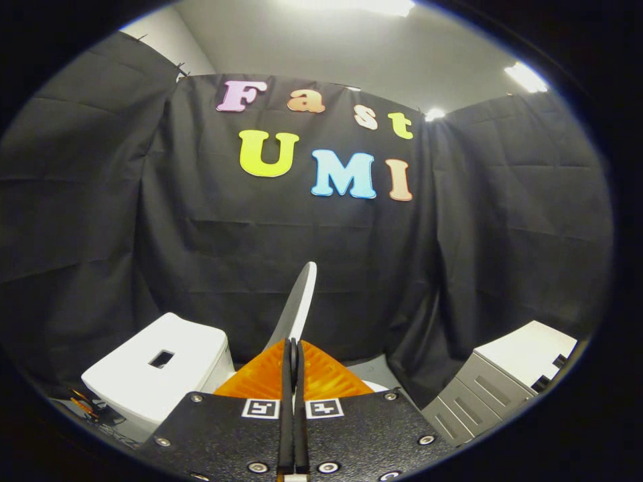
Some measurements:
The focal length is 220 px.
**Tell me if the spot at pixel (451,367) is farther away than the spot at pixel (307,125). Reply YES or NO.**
NO

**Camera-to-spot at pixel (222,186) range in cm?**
approximately 97.4 centimeters

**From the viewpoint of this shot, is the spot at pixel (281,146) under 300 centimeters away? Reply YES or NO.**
YES

